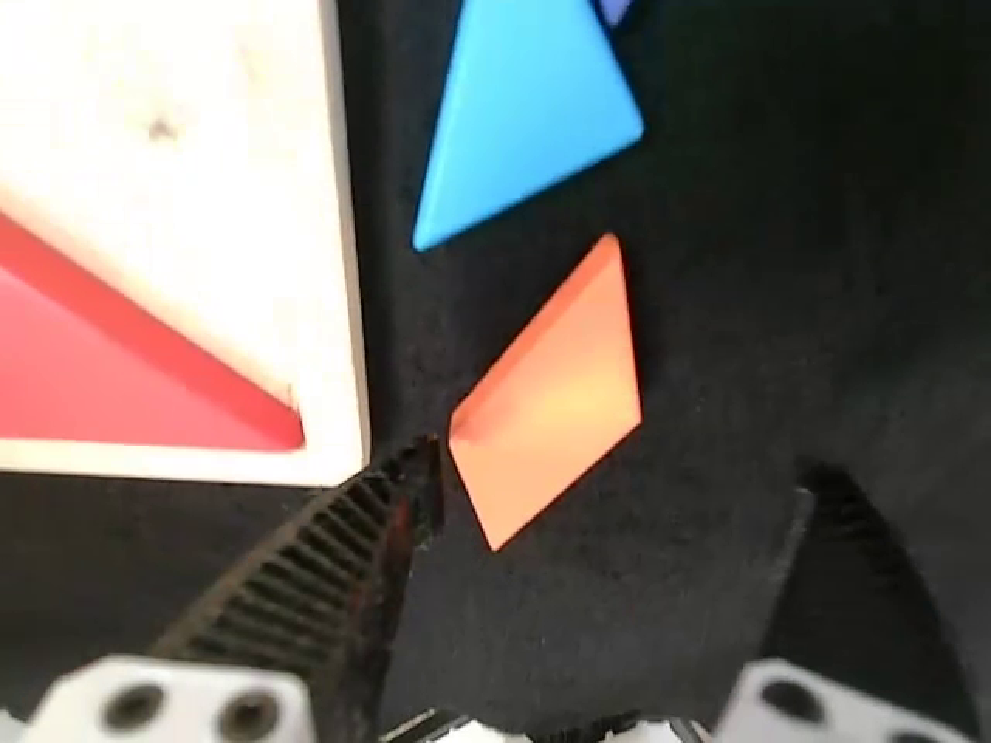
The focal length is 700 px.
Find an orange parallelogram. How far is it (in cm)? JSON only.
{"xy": [550, 393], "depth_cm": 11.9}
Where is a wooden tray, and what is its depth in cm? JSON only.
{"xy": [347, 234], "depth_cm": 10.5}
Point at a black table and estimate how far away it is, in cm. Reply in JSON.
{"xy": [761, 234], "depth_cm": 10.8}
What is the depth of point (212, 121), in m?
0.095
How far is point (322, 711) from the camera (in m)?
0.076
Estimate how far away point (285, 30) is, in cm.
8.6
